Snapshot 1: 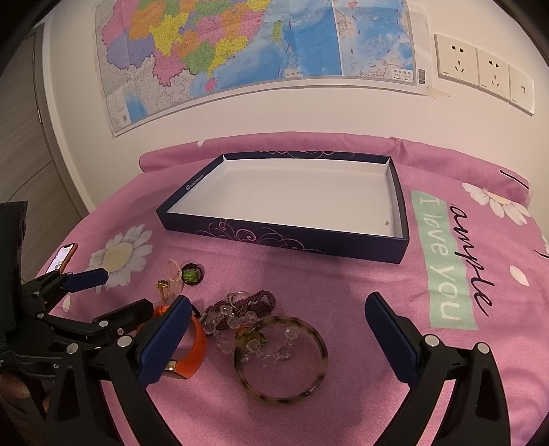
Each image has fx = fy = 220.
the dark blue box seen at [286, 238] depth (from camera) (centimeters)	20.0
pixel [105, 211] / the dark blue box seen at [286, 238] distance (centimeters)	44.1
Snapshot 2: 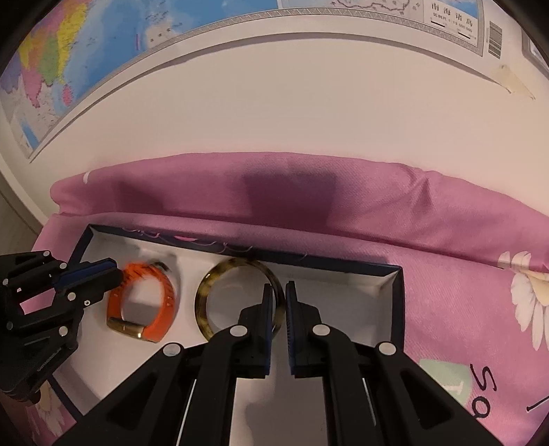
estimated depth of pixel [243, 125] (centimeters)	15.9
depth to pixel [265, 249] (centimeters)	12.5
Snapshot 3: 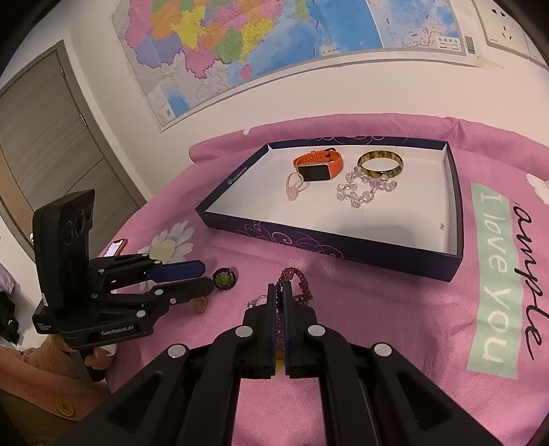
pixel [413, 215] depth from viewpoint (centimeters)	17.4
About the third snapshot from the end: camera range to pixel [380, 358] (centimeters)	11.1
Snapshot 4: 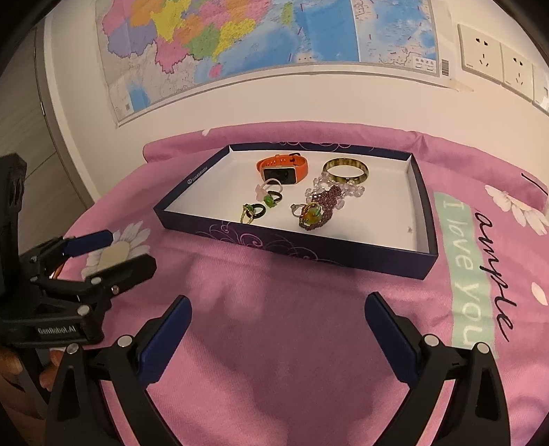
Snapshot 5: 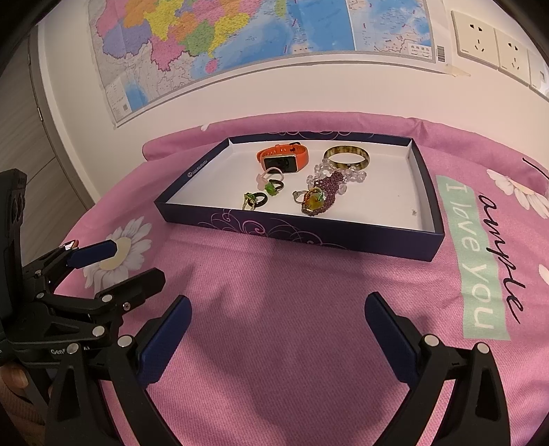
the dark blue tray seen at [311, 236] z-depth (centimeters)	16.8
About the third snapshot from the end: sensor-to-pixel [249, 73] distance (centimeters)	36.9
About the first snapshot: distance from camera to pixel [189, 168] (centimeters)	42.3
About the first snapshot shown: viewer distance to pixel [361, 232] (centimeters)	21.2
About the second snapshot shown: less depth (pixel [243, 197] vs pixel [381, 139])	pixel [381, 139]
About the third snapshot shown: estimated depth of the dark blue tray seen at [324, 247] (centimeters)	17.4
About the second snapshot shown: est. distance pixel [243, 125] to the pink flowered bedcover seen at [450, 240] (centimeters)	20.6
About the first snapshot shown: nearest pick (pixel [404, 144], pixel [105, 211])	pixel [404, 144]
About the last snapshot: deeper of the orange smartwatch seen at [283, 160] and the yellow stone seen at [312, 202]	orange smartwatch
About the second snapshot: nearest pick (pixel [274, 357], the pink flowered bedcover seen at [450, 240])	pixel [274, 357]
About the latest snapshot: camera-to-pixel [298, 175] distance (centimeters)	25.7
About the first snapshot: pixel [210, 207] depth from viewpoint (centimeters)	29.5
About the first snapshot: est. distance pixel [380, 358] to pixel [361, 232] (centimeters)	13.1
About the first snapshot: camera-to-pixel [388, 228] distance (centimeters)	20.9
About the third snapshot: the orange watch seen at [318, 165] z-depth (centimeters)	25.4
